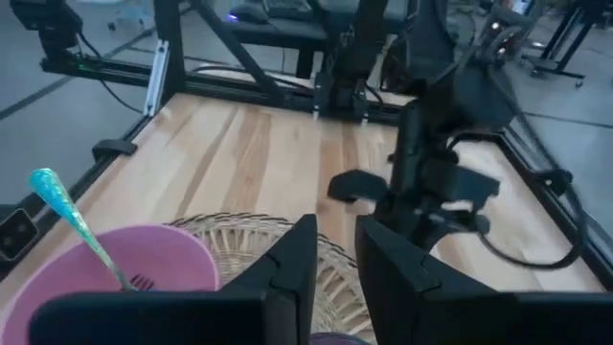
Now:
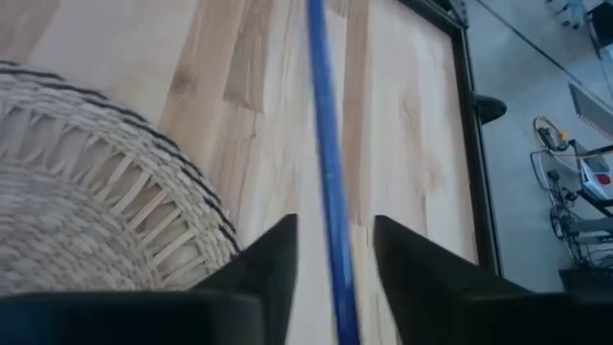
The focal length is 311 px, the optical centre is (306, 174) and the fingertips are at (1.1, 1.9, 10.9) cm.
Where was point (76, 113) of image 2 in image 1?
[275, 229]
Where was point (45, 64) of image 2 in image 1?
[258, 212]
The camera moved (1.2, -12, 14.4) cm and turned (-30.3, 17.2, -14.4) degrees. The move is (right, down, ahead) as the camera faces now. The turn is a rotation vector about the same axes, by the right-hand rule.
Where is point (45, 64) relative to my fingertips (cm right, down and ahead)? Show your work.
Match in image 1: (258, 212)
Lens distortion: small
With the camera's turn undone = (258, 212) rotated by (30.3, -17.2, 14.4) degrees = (157, 4)
Disparity in x = 157 - 45 = 112 px
Pixels from centre = 157 - 306 = -149 px
Depth = (focal length * move right - pixels from centre * move ahead) / disparity = (311 * 1.2 - (-149) * 14.4) / 112 = (373.2 - (-2145.6)) / 112 = 2518.8 / 112 = 22.5 cm
Right of the camera ≈ -19.2 cm
Down from the camera ≈ -8.0 cm
Offset = (right, down, depth) - fingertips = (-19.2, -8.0, 22.5) - (1.1, 1.9, 10.9) = (-20.3, -9.9, 11.6) cm
Between the fingers? no
